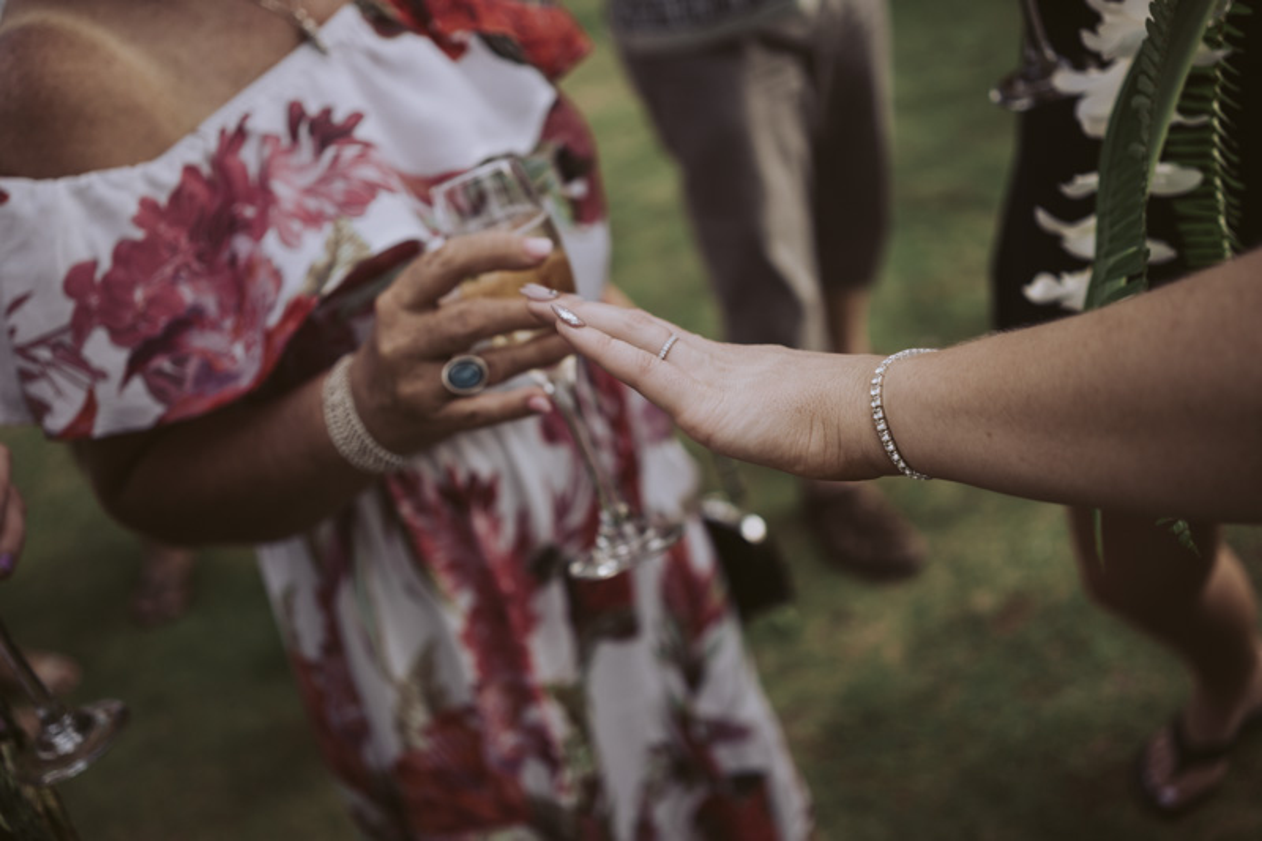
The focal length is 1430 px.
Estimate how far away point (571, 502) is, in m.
0.921
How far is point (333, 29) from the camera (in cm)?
83.7
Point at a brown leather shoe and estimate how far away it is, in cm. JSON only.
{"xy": [862, 530], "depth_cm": 155.0}
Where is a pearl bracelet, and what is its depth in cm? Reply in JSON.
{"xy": [881, 412], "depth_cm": 62.5}
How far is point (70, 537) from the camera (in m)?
2.133
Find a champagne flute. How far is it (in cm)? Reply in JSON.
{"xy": [532, 216], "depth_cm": 77.3}
